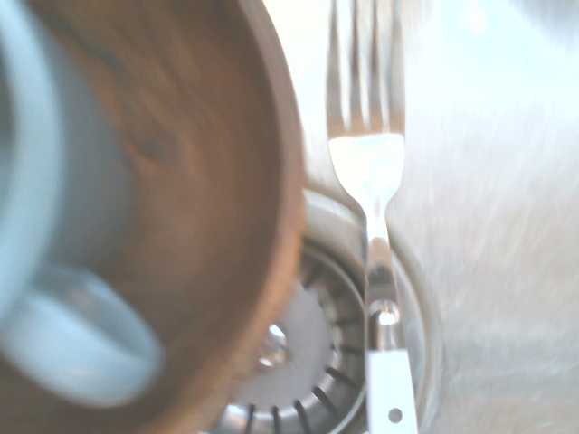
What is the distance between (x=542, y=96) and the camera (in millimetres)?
186

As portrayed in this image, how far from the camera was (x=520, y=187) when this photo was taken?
0.189 meters

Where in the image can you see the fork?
(366, 172)

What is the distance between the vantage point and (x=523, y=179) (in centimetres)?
18.8

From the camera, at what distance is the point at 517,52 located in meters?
0.187

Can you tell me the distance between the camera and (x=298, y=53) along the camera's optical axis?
7.66 inches

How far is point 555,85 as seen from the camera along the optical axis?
0.611ft

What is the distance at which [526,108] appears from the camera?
18.7 cm

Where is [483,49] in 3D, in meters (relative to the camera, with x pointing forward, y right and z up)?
(0.192, 0.067, 0.056)

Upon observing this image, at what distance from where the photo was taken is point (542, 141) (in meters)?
0.186
